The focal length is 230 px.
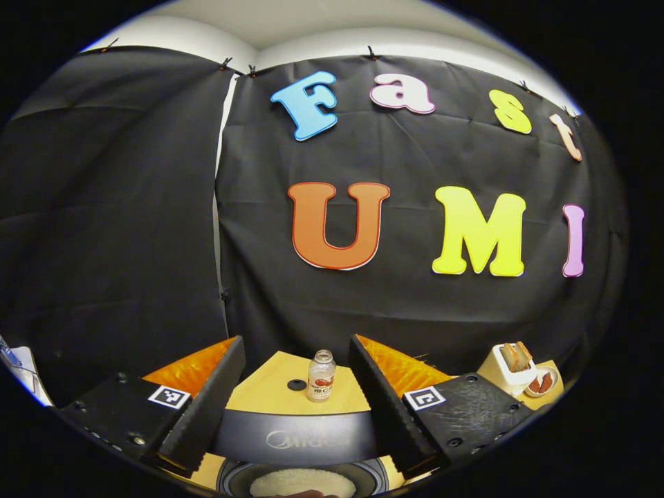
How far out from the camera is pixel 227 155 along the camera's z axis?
0.690 m

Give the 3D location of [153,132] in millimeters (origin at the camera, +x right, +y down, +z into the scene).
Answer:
(-565, -446, 445)

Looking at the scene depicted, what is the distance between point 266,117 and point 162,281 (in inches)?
30.09

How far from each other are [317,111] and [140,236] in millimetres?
744

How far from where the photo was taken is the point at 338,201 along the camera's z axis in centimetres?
63.2

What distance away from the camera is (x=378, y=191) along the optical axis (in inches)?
23.60

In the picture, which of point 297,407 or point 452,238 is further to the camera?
point 452,238

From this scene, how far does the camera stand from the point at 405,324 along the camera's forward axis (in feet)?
2.018

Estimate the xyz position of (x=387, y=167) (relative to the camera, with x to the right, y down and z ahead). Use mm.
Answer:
(167, -265, 589)

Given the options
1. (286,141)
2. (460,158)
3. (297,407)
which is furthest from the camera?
(286,141)

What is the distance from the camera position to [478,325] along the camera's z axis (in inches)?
22.08

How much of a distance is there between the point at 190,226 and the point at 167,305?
1.073 ft

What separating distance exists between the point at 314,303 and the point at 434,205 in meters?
0.492

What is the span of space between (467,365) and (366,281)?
1.760ft

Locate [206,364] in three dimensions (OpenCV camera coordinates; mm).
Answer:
(-69, 75, 94)

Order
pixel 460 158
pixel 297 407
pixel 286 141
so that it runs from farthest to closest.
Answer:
1. pixel 286 141
2. pixel 460 158
3. pixel 297 407

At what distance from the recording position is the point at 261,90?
65.4 centimetres

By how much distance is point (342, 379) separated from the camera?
547mm

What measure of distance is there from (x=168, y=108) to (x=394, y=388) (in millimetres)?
940

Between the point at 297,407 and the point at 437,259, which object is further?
the point at 437,259

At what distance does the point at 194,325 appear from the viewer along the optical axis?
0.665 meters

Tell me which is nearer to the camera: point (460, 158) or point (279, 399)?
point (279, 399)

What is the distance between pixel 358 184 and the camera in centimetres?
61.1
